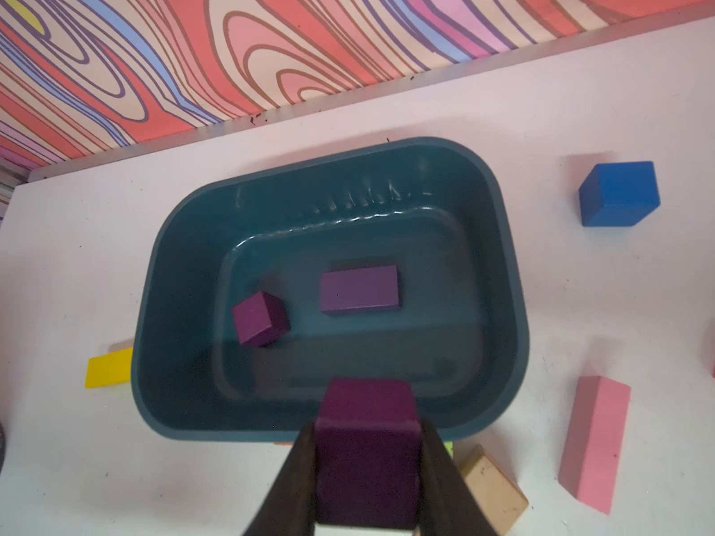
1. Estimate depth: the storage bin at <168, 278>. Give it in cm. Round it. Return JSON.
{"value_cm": 24}
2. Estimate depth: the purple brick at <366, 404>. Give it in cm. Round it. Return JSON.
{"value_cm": 9}
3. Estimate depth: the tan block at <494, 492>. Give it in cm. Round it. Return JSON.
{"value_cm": 16}
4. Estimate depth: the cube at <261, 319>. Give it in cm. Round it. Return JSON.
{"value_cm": 23}
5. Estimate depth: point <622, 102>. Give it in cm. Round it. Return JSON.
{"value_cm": 23}
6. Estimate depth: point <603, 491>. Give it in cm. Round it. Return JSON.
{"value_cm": 15}
